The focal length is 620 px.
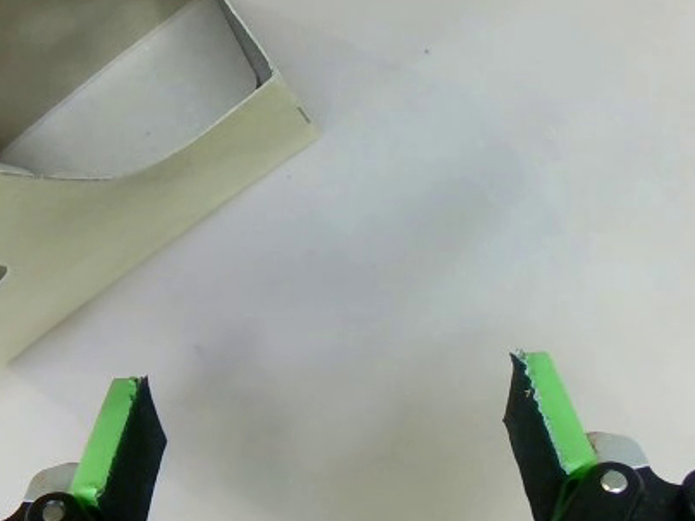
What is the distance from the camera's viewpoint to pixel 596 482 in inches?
3.61

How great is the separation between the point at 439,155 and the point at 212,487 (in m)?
0.17

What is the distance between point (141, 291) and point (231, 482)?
0.09 m

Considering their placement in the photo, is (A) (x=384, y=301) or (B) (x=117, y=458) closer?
(B) (x=117, y=458)

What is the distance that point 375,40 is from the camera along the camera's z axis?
0.24 meters

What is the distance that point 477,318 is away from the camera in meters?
0.24

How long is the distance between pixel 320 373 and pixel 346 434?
2.7cm

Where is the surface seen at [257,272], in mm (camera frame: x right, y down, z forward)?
(-36, 5, 249)

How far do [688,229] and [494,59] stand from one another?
108mm

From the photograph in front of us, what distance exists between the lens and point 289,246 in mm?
248

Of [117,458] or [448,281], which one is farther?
[448,281]

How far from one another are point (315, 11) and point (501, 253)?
0.13 m

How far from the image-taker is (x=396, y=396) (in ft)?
0.80

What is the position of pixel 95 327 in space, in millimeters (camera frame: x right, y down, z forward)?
(-109, 30, 255)

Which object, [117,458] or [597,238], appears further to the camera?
[597,238]

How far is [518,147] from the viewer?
239 mm

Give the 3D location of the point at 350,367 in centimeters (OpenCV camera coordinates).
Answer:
(0.1, 4.2, 24.5)

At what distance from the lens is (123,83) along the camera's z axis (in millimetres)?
254

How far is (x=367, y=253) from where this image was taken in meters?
0.24

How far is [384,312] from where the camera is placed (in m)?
0.24

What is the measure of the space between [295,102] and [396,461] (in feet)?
0.48
